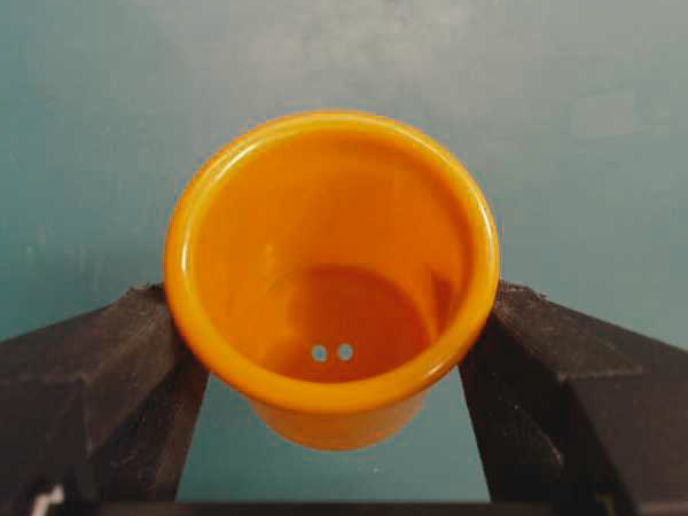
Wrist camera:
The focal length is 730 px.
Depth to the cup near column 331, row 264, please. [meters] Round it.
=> 0.16
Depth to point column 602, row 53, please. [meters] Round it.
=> 0.27
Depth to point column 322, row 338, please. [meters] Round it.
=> 0.16
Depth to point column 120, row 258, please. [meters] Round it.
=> 0.24
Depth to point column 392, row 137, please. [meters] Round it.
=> 0.14
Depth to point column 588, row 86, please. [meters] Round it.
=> 0.27
